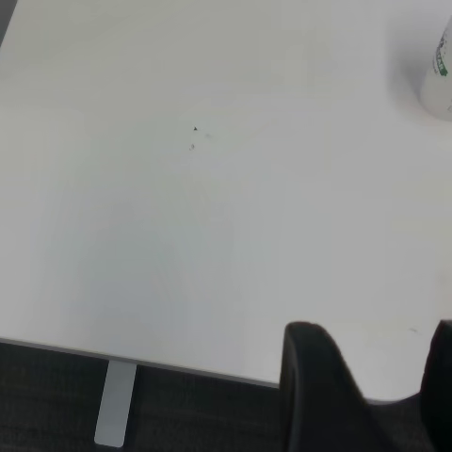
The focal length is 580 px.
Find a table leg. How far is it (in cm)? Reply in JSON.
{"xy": [111, 423], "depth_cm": 133.4}
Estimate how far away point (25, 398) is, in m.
1.391
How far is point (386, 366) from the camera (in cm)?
47.0
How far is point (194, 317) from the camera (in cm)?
48.9
